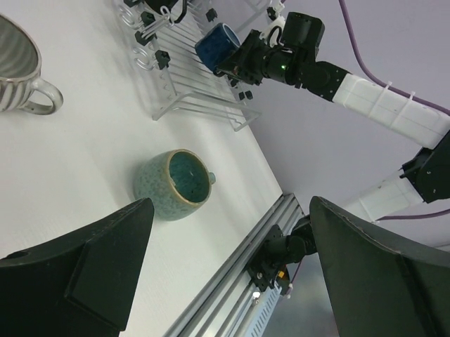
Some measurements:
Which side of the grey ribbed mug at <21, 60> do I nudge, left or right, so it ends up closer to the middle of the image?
left

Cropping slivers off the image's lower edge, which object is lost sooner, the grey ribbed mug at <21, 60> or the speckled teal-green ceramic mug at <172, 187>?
the speckled teal-green ceramic mug

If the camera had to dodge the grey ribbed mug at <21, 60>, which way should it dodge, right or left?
right

